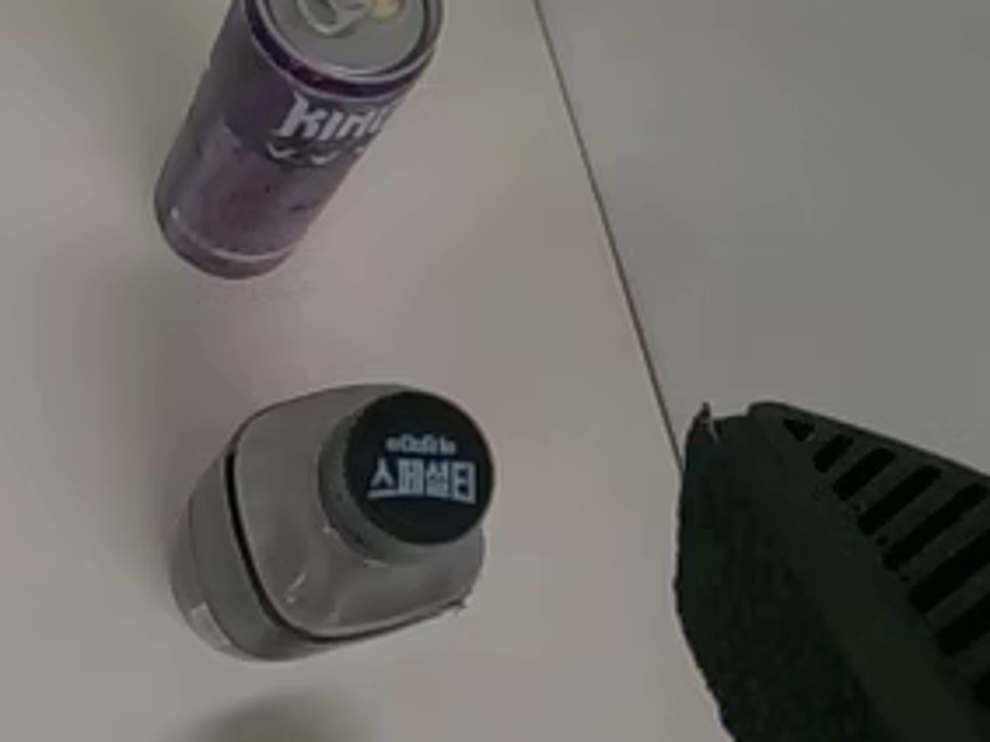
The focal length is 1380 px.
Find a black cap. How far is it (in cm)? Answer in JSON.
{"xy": [421, 463], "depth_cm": 32.7}
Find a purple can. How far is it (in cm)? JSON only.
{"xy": [327, 36], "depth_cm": 37.2}
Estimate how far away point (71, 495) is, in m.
0.468
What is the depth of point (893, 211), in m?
0.420
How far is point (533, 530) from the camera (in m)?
0.510
